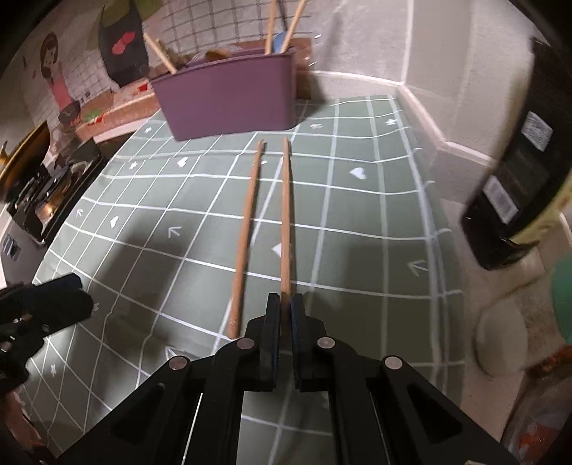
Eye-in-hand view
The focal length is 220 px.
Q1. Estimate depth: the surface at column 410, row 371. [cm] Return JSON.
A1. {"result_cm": 5.9}

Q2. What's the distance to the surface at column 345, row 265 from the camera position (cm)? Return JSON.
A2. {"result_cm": 14.7}

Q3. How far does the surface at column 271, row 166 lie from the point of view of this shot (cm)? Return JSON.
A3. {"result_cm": 21.1}

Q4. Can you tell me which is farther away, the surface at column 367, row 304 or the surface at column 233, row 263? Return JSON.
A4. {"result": "surface at column 233, row 263"}

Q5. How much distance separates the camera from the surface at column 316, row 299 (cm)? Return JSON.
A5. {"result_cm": 13.5}

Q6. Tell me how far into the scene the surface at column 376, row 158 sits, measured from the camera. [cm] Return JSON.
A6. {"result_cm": 20.4}

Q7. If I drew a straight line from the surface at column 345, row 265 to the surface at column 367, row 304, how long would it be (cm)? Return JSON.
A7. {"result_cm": 3.2}

